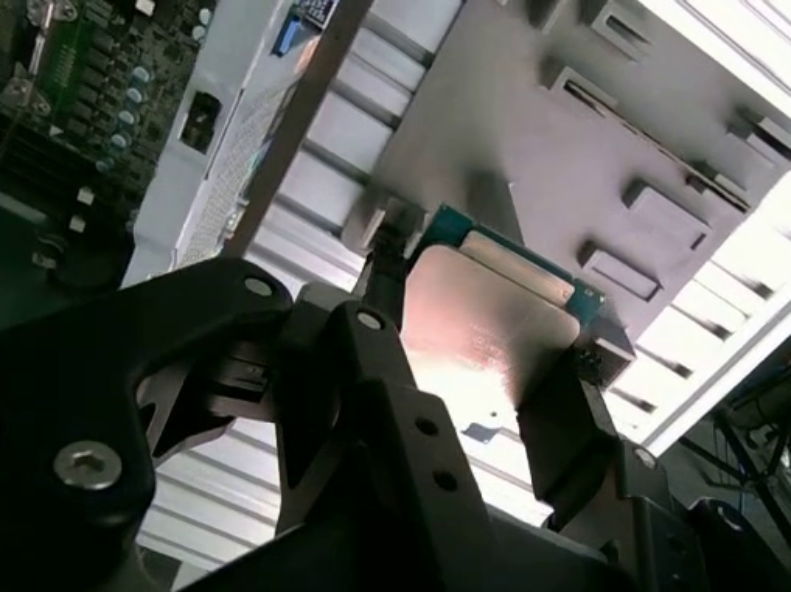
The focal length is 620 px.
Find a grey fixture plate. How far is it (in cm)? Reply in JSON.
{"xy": [609, 174], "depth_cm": 37.8}
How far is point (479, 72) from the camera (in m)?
0.349
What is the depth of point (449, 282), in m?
0.136
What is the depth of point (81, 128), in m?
0.346
